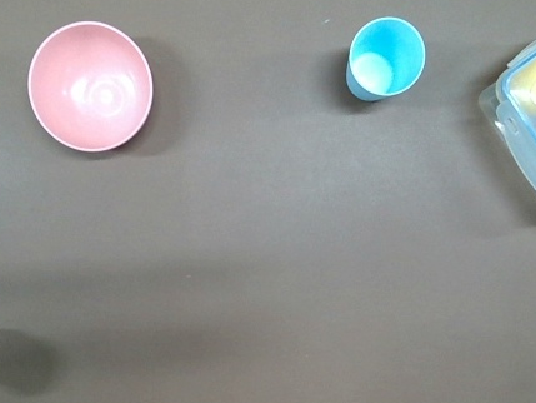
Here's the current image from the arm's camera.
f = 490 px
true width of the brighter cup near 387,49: 8.4cm.
